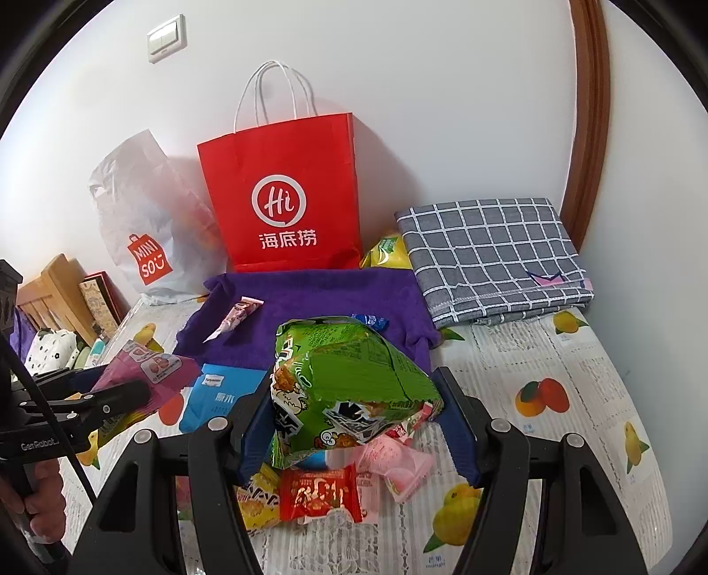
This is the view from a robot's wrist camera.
point (379, 326) distance from viewpoint - 36.0 centimeters.
point (444, 265) → point (353, 346) length - 33.3 centimeters.
point (263, 254) / point (379, 326) distance - 22.8 centimeters.
nearest to cam (point (263, 254)|point (394, 433)) - Point (394, 433).
